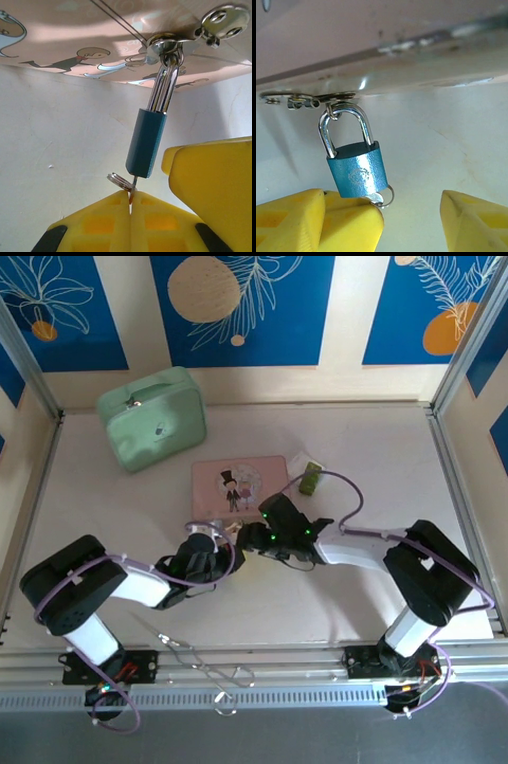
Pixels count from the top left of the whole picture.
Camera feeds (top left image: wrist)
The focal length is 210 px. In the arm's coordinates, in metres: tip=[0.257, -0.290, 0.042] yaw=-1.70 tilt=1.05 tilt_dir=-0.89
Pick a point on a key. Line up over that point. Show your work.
Key: at (132, 194)
Spot straight below the gripper: (92, 198)
Offset right in the picture ≈ -0.005 m (as if seen from straight overhead; perspective puts the point's pixel right of the landing spot)
Offset up in the picture ≈ 0.003 m
Picture right, in the arm's axes = (cos(yaw), sin(yaw)) = (cos(-1.70), sin(-1.70)) = (-0.129, -0.992)
Picture up, in the arm's axes = (-sin(yaw), cos(yaw)) = (0.992, -0.129)
Move = offset right · picture right + offset up · picture up = -0.005 · (-0.129, -0.992) + 0.003 · (0.992, -0.129) = (0.004, 0.005) m
New position = tip + move = (0.257, -0.290) + (0.004, 0.005) = (0.261, -0.285) m
Distance to move = √(0.004² + 0.005²) = 0.006 m
Lined up already (within 0.02 m)? 0.006 < 0.02, so yes
